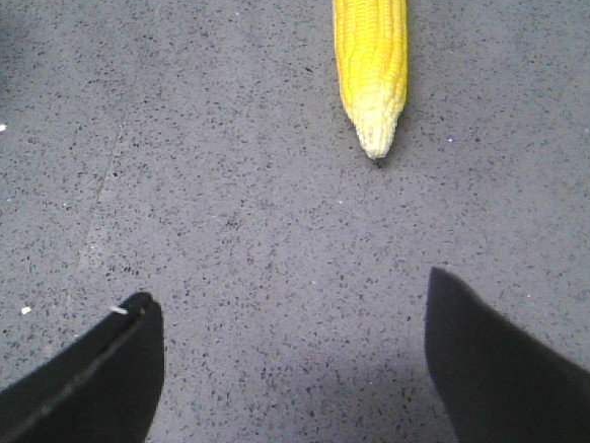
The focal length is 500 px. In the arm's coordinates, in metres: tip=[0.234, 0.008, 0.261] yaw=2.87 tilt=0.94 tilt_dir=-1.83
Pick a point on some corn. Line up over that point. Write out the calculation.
Corn: at (370, 12)
Where the gripper would land: (309, 426)
Gap right in the picture: about 0.049 m
Gap up in the picture: about 0.237 m
Picture right, in the arm's axes = (cos(yaw), sin(yaw)) = (cos(2.87), sin(2.87)) = (-0.963, 0.268)
Picture up, in the arm's axes = (-sin(yaw), cos(yaw)) = (-0.268, -0.963)
Move = gap right * picture right + gap up * picture up = 0.049 * (-0.963, 0.268) + 0.237 * (-0.268, -0.963) = (-0.111, -0.215) m
New position = tip + move = (0.234, 0.008) + (-0.111, -0.215) = (0.123, -0.207) m
Length of the move = sqrt((-0.111)^2 + (-0.215)^2) = 0.242 m
Lined up before the move (within 0.02 m)? 0.242 >= 0.02, so no
